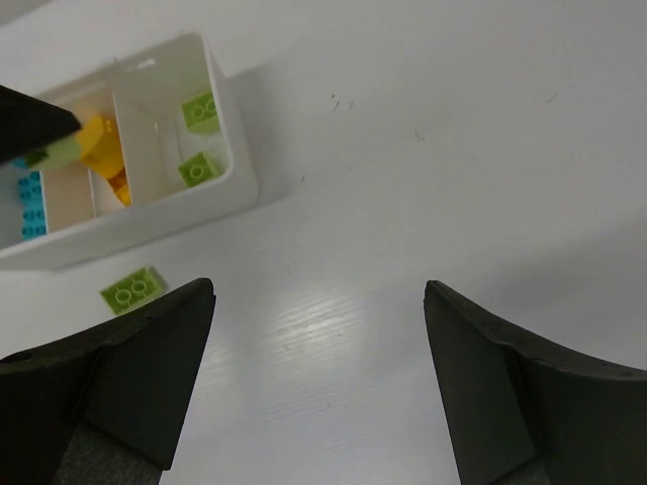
(1) Which sideways direction, left or right, would not bring the gripper nearer to the light green lego at (140, 287) as the camera sees it? Answer in JSON.
Solution: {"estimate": "right"}
(2) To push the green brick at (200, 167) out of the shot without it ever being centred, should the camera turn left or right? Answer in JSON.
Solution: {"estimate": "right"}
